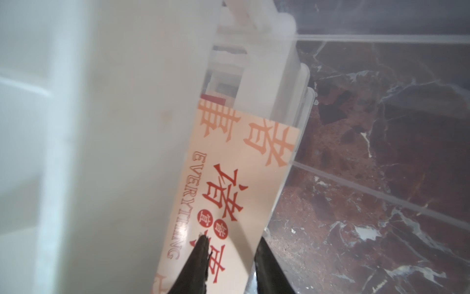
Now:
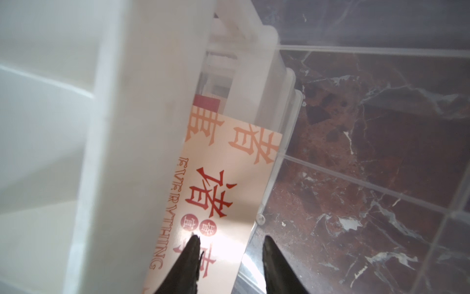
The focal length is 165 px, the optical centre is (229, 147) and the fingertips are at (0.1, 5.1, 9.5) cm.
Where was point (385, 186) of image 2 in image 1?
[405, 196]
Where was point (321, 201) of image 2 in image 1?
[334, 208]
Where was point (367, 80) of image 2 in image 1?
[388, 76]
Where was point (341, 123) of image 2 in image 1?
[358, 123]
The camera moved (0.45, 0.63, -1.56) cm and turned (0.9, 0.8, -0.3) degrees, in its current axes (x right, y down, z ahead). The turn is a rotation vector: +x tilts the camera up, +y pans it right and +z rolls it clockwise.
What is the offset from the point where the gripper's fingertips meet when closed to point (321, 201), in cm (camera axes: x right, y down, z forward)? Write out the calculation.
In image 1: (334, 208)
Lens distortion: small, but non-square pixels can throw off triangulation
Depth ≈ 21.4 cm
Right of the camera ≈ 11.9 cm
Down from the camera ≈ 6.5 cm
Offset = (right, down, depth) − fingertips = (11.9, 6.5, 21.4) − (0.1, 5.1, 9.5) = (11.8, 1.4, 11.9) cm
Between the fingers? no
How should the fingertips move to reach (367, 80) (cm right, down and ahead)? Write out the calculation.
In image 1: (388, 76)
Lens distortion: small
Corrected for the turn = (388, 76) rotated by (-0.9, -0.8, 0.3) degrees = (383, 81)
Disparity in x = 383 − 367 = 16 px
Pixels from centre = 383 − 229 = 154 px
Depth = (focal length × move right − pixels from centre × move ahead) ÷ disparity = (165 × 0.45 − 154 × (-1.56)) ÷ 16 = (74.25 − (-240.24)) ÷ 16 = 314.49 ÷ 16 = 19.7 cm
Right of the camera ≈ 16.5 cm
Down from the camera ≈ -7.4 cm
Offset = (right, down, depth) − fingertips = (16.5, -7.4, 19.7) − (0.1, 5.1, 9.5) = (16.4, -12.5, 10.2) cm
Between the fingers? no
